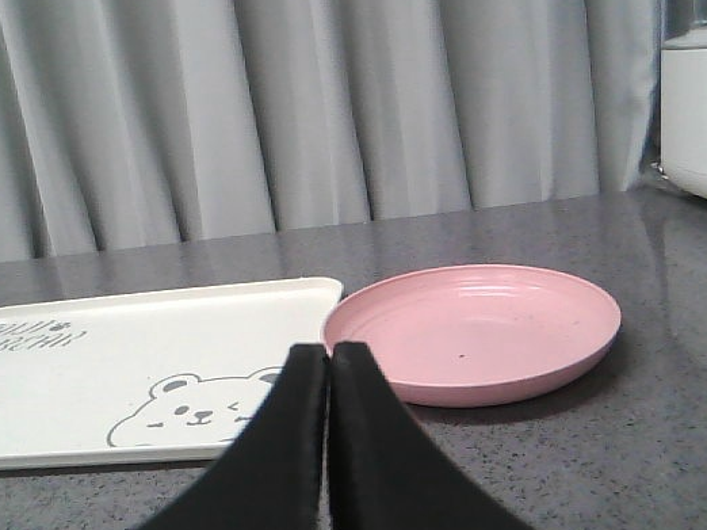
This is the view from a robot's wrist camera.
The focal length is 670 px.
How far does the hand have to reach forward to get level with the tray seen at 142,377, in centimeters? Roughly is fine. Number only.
32

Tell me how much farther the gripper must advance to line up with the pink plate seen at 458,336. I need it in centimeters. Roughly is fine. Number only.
31

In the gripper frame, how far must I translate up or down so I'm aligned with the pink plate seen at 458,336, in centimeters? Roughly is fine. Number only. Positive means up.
-17

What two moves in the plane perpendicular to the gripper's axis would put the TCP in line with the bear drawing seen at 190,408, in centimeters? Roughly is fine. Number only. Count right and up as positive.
(-9, -19)

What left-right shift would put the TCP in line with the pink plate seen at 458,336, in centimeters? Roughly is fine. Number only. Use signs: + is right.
9

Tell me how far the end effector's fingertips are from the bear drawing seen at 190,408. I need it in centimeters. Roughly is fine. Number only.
34

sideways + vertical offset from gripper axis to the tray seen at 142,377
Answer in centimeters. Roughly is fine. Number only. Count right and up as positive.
(-13, -21)

